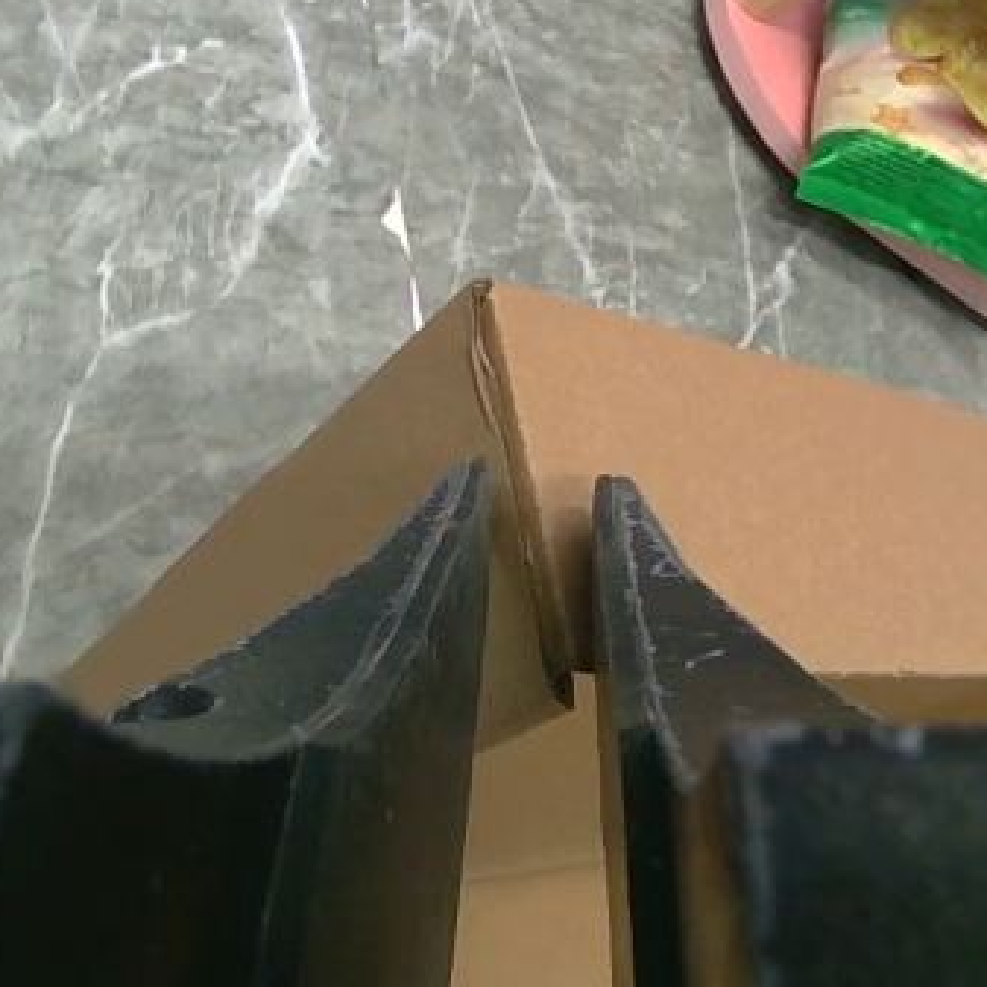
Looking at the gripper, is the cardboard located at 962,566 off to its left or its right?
right
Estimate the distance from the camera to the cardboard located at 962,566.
approximately 20.7 cm
